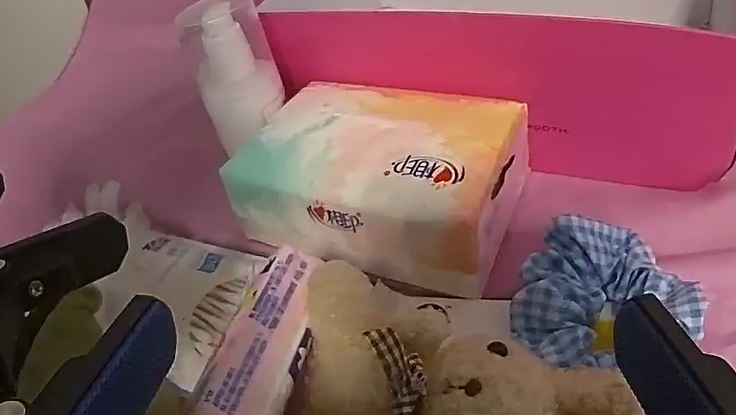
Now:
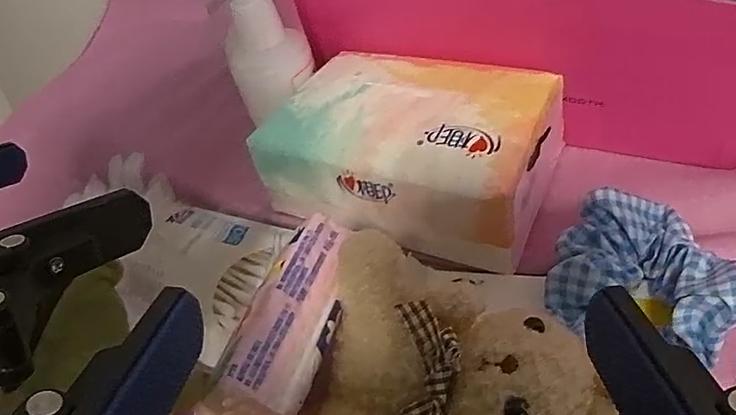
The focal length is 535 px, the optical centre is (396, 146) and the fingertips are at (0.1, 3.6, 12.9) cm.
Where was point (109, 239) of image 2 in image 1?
[86, 262]
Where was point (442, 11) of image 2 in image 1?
[409, 43]
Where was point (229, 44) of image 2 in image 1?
[201, 76]
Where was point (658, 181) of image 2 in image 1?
[622, 204]
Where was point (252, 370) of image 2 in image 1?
[227, 396]
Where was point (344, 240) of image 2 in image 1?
[313, 271]
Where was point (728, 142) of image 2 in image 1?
[691, 165]
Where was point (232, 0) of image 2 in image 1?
[204, 33]
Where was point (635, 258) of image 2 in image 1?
[597, 281]
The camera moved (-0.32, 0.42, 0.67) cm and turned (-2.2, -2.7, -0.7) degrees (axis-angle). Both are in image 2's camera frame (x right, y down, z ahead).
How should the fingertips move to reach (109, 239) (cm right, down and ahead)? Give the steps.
Same point in image 1: (86, 262)
Lens distortion: too large to triangulate
Depth ≈ 13.5 cm
Right of the camera ≈ -8.2 cm
Down from the camera ≈ 2.6 cm
Offset = (right, down, depth) - fingertips = (-8.2, 2.6, 13.5) - (0.1, 3.6, 12.9) = (-8.3, -1.0, 0.6) cm
Would closing now pinch that exact spot? no
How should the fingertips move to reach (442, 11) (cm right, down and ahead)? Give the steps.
Same point in image 1: (409, 43)
Lens distortion: too large to triangulate
Depth ≈ 24.9 cm
Right of the camera = (x - centre x) × depth / focal length = (442 - 396) × 24.9 / 535 = 2.1 cm
Down from the camera = (y - centre y) × depth / focal length = (11 - 146) × 24.9 / 535 = -6.3 cm
Offset = (right, down, depth) - fingertips = (2.1, -6.3, 24.9) - (0.1, 3.6, 12.9) = (2.0, -9.9, 12.0) cm
Would closing now pinch that exact spot? no
